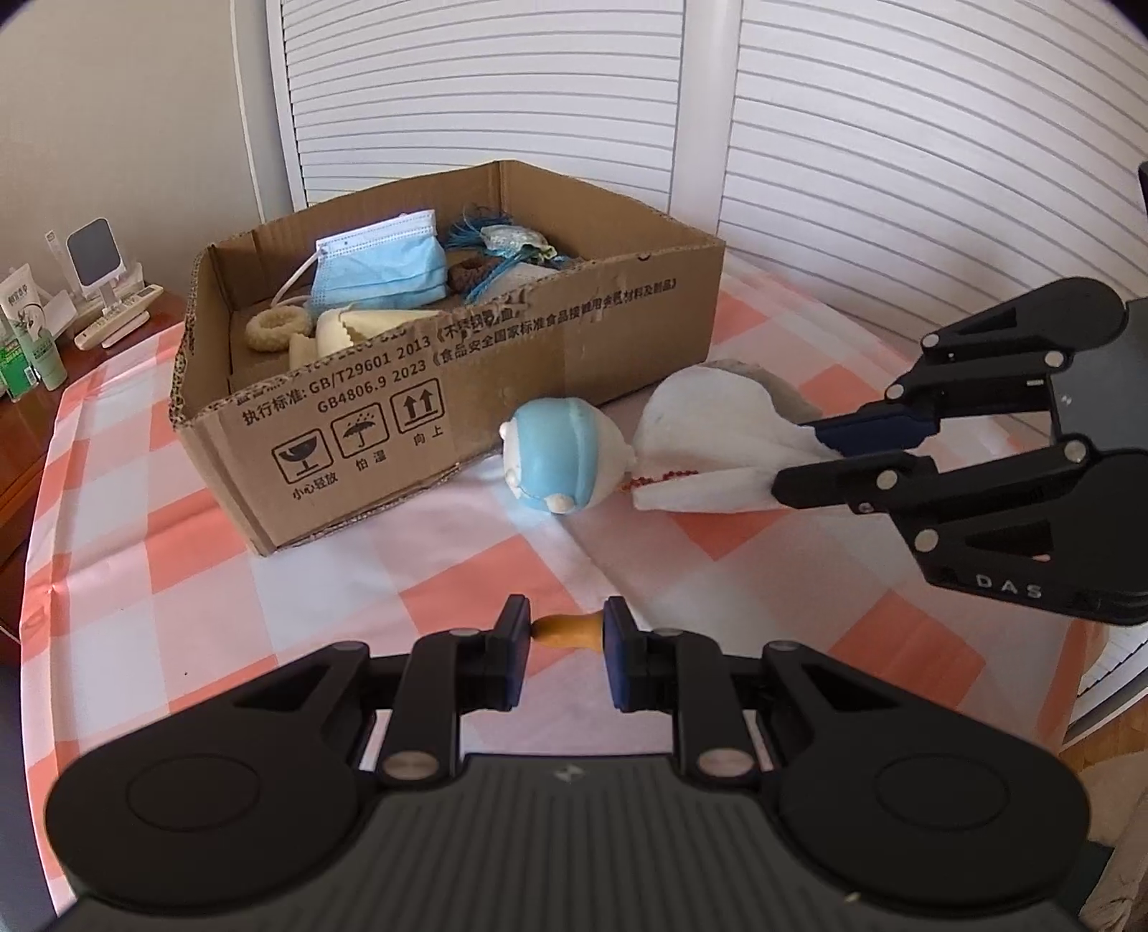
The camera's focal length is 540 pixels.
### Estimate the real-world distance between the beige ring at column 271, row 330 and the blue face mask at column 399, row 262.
0.088 metres.

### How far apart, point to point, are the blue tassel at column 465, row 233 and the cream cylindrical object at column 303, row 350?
0.188 metres.

